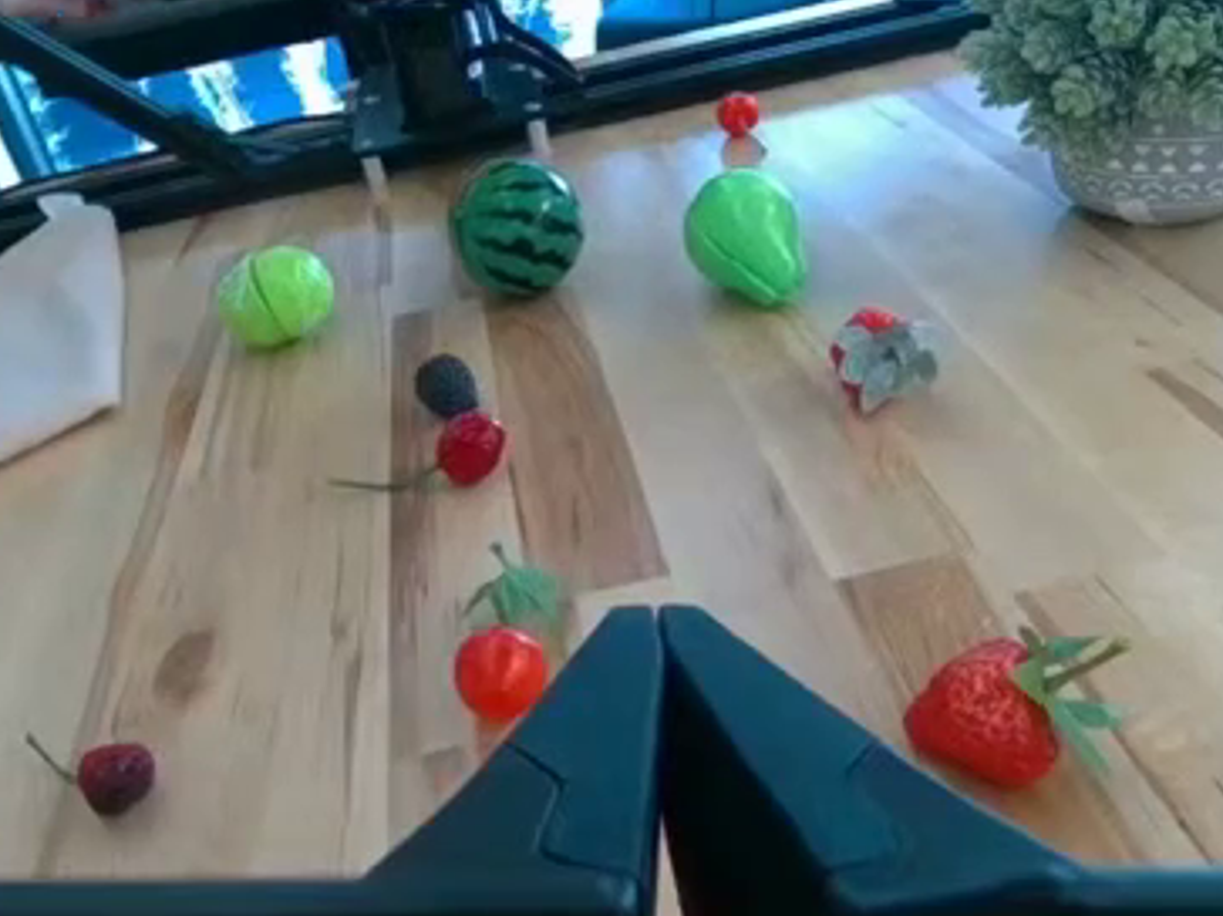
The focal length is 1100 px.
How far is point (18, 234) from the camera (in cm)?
71.0
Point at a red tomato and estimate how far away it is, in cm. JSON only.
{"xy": [500, 665], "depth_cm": 29.0}
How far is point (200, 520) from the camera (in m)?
0.404
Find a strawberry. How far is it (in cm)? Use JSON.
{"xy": [988, 718], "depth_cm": 24.4}
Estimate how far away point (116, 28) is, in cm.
107.9
